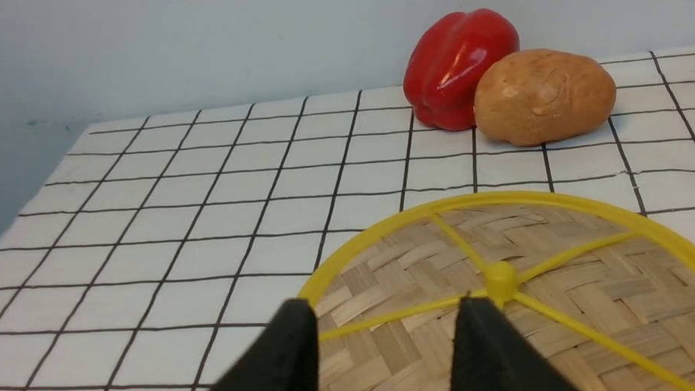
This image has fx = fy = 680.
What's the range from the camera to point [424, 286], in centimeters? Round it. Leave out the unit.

33

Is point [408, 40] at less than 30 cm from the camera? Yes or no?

No.

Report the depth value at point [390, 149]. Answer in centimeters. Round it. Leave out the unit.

48

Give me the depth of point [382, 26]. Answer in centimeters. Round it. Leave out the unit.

55

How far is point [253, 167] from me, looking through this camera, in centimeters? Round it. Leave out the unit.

50

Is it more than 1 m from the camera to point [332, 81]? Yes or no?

No.

